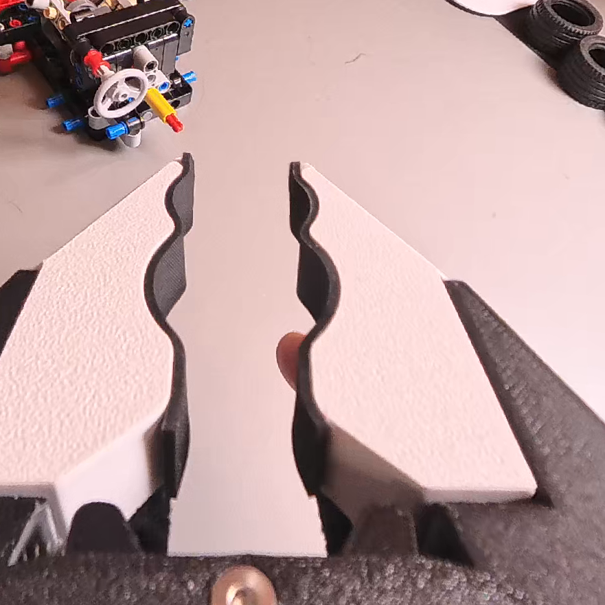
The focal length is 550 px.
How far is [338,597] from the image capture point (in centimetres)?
5.5

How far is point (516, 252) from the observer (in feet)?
0.905

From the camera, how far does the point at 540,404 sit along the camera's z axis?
79 millimetres

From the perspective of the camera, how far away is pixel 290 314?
9.01 inches

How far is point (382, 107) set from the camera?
296 millimetres

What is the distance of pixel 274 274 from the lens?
9.22 inches

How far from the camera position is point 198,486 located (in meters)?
0.193

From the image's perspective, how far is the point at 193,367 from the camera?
8.20 inches

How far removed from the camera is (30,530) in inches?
2.40
